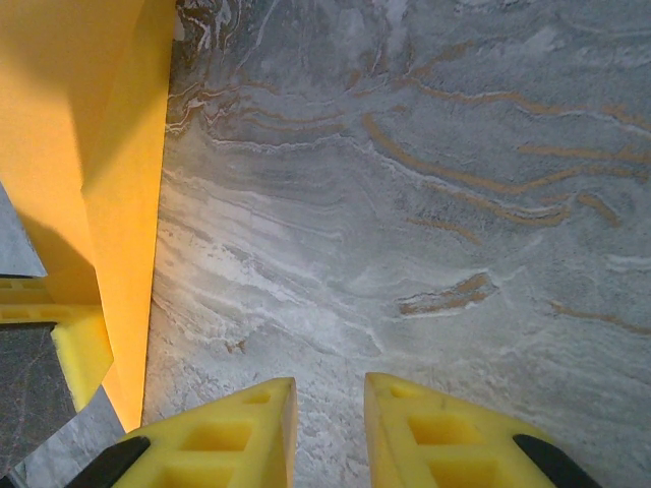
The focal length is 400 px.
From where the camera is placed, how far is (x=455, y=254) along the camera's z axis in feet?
0.30

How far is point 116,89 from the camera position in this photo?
146 millimetres

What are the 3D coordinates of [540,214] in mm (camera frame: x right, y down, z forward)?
(43, -6, 79)

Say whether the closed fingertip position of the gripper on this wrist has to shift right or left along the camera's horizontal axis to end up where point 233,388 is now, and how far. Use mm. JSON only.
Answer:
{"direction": "left", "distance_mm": 35}

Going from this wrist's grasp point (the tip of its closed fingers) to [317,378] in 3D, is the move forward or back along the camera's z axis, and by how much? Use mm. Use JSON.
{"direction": "forward", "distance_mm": 25}

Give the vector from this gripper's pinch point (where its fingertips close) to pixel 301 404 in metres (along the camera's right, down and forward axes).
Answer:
(-0.009, 0.014, 0.029)

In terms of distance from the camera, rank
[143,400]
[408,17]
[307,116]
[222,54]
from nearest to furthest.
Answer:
[408,17] → [307,116] → [222,54] → [143,400]

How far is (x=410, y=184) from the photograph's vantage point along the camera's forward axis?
0.10m

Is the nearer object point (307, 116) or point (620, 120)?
point (620, 120)

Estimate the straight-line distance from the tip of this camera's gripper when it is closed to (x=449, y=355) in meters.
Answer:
0.03

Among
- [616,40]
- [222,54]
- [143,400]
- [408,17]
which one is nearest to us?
[616,40]

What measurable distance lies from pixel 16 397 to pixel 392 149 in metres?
0.14

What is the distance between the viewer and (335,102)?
0.11 meters

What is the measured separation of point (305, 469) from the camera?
4.87 inches

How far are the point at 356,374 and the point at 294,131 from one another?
0.237 ft

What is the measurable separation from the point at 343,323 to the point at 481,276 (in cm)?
4.1

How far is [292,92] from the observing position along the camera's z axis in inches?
4.65

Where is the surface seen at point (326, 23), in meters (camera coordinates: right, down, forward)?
(0.000, -0.061, 0.109)

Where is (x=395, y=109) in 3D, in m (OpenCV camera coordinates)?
(0.017, -0.033, 0.097)

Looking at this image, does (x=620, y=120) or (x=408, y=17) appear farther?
(x=408, y=17)

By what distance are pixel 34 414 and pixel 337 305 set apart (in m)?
0.11

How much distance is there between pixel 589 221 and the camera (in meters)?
0.07

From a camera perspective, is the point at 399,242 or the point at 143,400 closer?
the point at 399,242

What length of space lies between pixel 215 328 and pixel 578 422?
0.12m

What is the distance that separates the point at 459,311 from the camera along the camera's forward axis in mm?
90

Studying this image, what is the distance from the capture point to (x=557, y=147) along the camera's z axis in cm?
7.6
